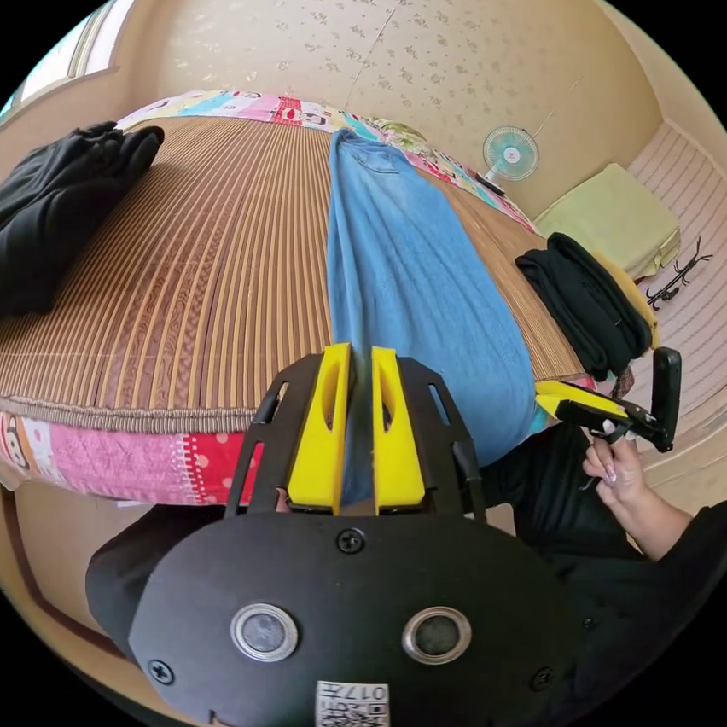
Input: please estimate depth for the surface at (550, 308)
Tell me briefly.
Output: Maybe 453 millimeters.
Input: Are the camera and the surface at (206, 382) less than 200 millimeters apart?
Output: Yes
Input: In this picture, how far from the camera is the surface at (477, 209)? Tell me briefly.
Output: About 654 millimeters from the camera.
Input: Along the optical axis, what's the offset from the surface at (411, 433) to the surface at (295, 257)? Tell me briefly.
Output: Around 136 millimeters deeper.
Input: Relative to the surface at (158, 306), how far back does the surface at (476, 189) sit? Tell me briefly.
Output: by 744 millimeters
Input: From the surface at (206, 382), how far is the surface at (411, 433)? Tell me briefly.
Output: Approximately 131 millimeters.
Input: If you stretched a string from the surface at (477, 209) straight to the surface at (295, 257), how long would it be? Tell me briefly.
Output: Roughly 745 millimeters.
